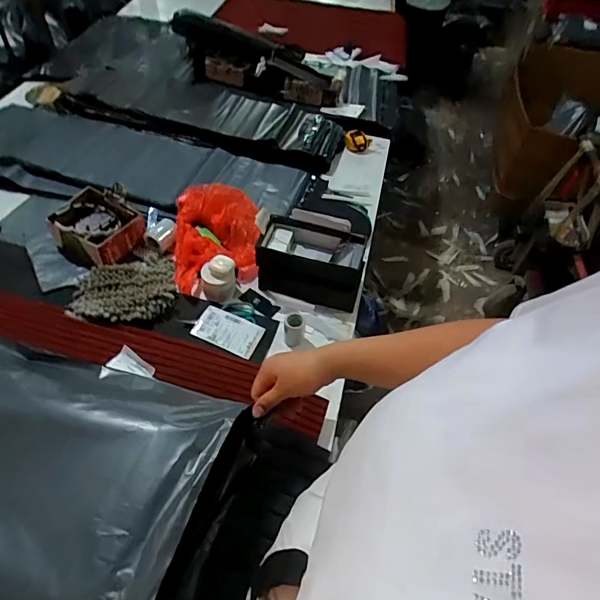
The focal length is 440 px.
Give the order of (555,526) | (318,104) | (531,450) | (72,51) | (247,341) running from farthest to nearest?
(72,51) > (318,104) > (247,341) > (531,450) > (555,526)

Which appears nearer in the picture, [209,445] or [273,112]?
[209,445]

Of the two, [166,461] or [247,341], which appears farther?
[247,341]

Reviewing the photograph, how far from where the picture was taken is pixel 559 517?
0.176 meters

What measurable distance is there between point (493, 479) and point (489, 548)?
0.030 meters

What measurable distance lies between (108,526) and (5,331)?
46.9cm

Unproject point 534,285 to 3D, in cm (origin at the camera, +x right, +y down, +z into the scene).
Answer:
(95.7, -5.9, 176.3)

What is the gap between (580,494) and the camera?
17.6 cm

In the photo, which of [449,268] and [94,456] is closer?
[94,456]

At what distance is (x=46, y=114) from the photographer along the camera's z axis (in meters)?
1.243

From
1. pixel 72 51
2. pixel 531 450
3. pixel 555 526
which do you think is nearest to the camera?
pixel 555 526

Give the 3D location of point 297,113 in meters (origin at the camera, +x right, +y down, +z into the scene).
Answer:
(-0.008, -0.542, 1.281)

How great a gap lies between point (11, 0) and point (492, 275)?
7.827ft

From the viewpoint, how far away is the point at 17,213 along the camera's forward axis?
3.415ft

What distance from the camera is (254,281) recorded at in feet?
3.089

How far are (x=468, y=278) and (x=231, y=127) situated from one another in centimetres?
134.4

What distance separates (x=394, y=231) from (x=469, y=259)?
39.2cm

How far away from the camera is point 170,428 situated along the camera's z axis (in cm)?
53.4

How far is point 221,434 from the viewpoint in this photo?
1.739 ft

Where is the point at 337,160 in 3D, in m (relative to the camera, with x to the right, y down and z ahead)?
(0.107, -0.401, 1.260)

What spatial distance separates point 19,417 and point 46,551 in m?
0.168

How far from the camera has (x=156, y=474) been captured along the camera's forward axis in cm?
49.0

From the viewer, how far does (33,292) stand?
3.251 ft
